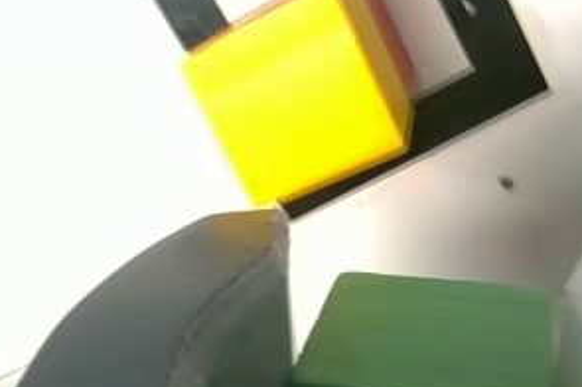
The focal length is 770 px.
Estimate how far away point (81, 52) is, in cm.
26.5
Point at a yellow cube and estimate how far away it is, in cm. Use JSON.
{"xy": [302, 95], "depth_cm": 17.4}
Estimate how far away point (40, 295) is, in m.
0.313
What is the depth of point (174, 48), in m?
0.258
